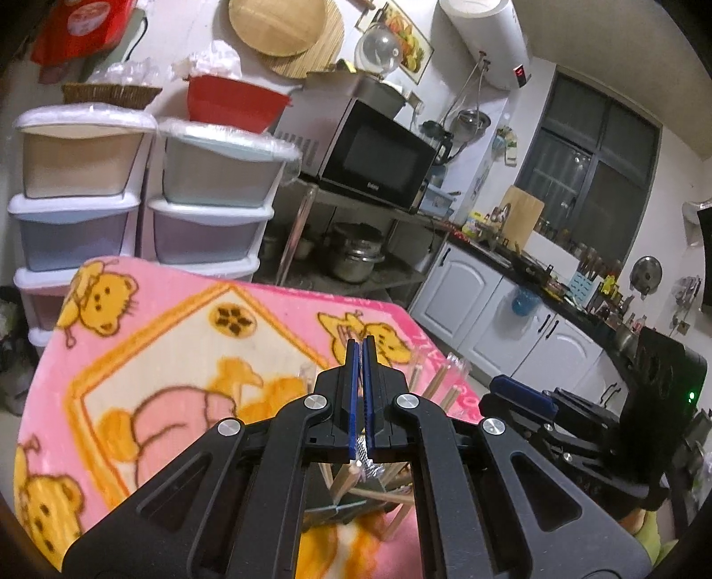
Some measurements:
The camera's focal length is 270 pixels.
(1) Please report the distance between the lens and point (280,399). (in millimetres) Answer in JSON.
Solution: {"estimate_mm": 358}
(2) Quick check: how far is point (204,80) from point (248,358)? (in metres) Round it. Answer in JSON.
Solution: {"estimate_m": 0.58}
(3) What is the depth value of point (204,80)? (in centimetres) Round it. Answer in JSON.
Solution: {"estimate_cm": 41}
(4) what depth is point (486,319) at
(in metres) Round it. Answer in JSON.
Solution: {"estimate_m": 1.57}
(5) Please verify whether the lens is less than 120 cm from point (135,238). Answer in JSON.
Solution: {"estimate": true}
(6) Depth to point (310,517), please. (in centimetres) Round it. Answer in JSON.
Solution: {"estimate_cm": 16}
